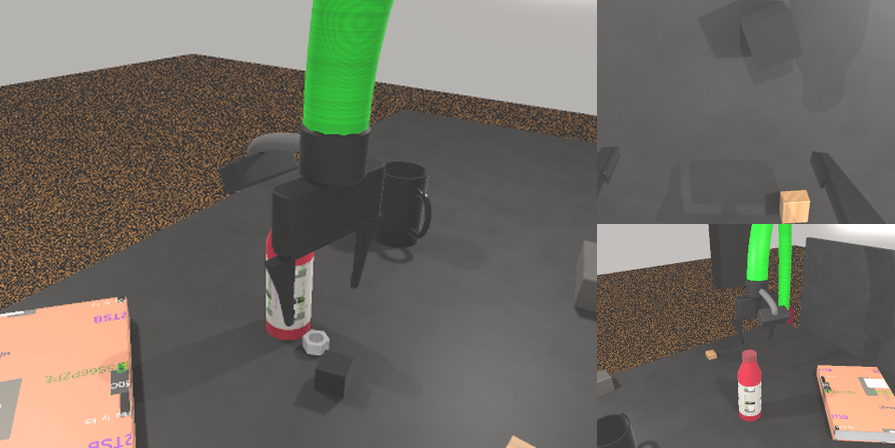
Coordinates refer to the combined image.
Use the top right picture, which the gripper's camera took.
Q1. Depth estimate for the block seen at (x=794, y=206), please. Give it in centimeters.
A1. approx. 29.4 cm

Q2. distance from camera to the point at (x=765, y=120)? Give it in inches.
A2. approx. 10.1 in

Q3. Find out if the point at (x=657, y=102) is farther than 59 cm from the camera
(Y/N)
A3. N

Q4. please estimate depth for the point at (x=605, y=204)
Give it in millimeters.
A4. approx. 295 mm

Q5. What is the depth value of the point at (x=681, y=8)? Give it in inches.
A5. approx. 7.9 in

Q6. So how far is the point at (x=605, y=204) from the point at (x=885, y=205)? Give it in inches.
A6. approx. 11.6 in

